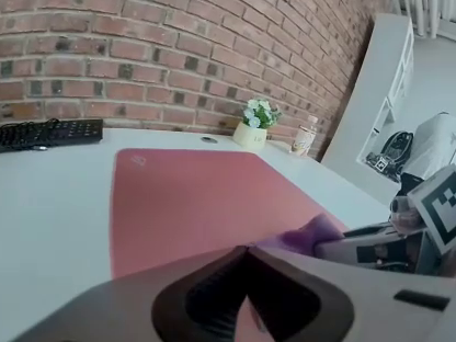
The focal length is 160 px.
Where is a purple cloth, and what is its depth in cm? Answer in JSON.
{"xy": [319, 230], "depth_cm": 19.5}
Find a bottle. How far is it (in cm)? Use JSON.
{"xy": [303, 143], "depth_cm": 65.0}
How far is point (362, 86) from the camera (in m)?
0.989
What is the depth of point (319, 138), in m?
1.219
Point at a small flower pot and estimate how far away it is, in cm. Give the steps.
Location: (251, 138)
Edges: (233, 132), (265, 142)
Size in the image = √((265 − 233)² + (142 − 132)²) = 34 px
Real size ≈ 12.3 cm
Distance = focal length × real size / size in the image = 160 × 12.3 / 34 = 57.9 cm
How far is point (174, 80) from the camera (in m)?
0.463
